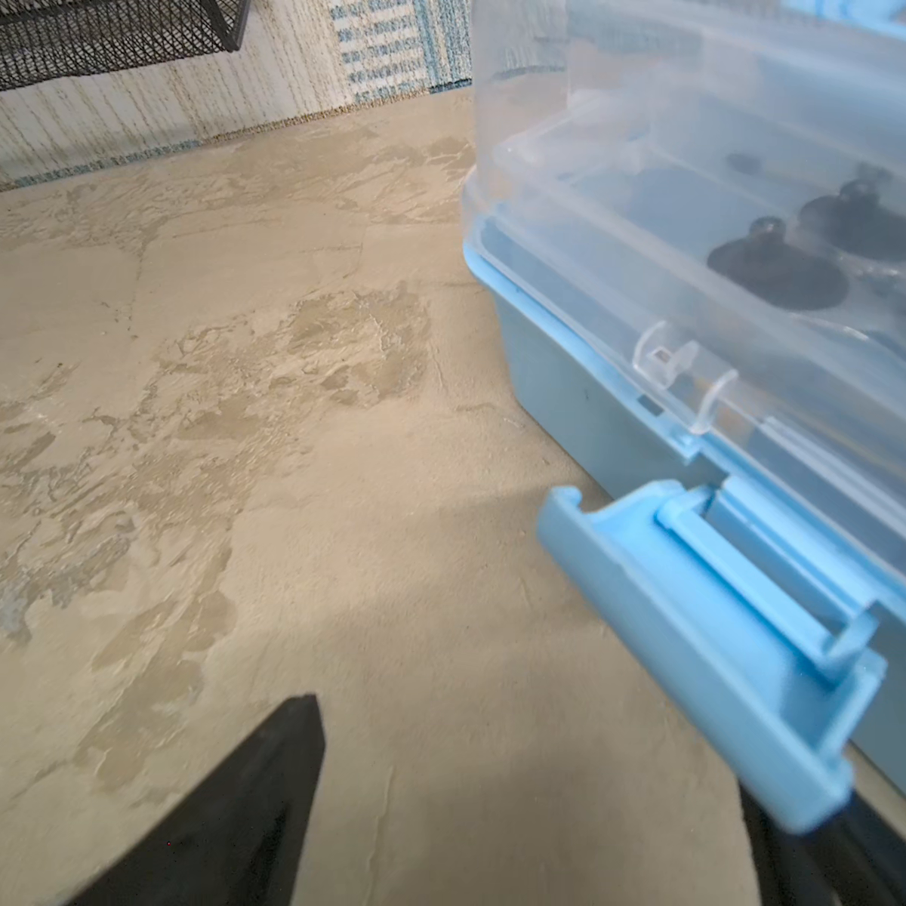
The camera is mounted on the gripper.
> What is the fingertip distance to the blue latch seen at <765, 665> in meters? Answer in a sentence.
The gap is 0.045 m.
